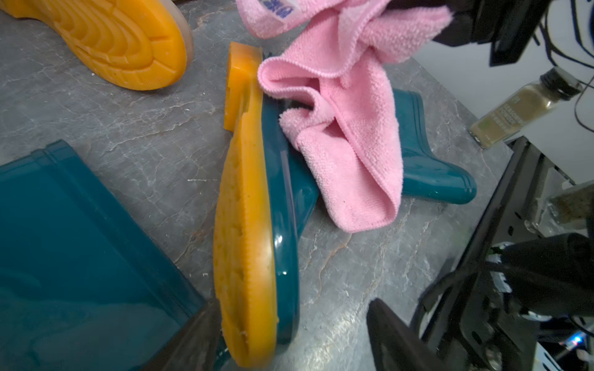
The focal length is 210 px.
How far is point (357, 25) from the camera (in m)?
0.11
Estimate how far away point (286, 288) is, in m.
0.09
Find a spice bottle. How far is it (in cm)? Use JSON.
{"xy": [520, 109], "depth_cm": 28.7}
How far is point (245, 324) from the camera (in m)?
0.09
